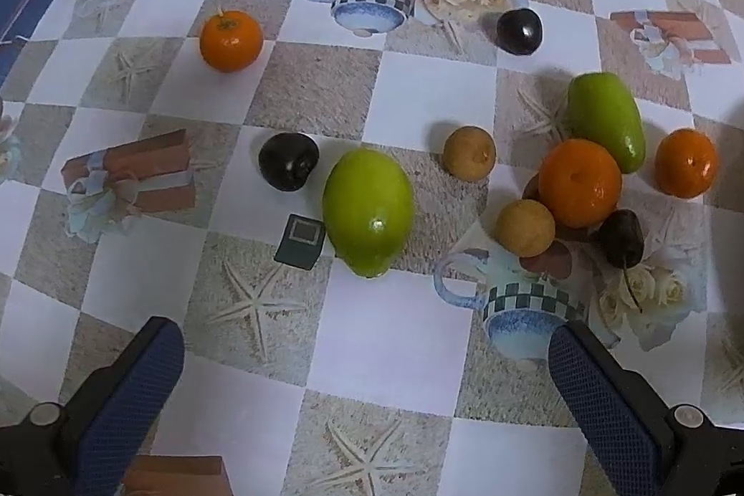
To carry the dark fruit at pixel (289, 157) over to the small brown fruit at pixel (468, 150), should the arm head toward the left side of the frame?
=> no
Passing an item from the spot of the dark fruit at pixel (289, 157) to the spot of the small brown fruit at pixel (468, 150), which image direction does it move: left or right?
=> right
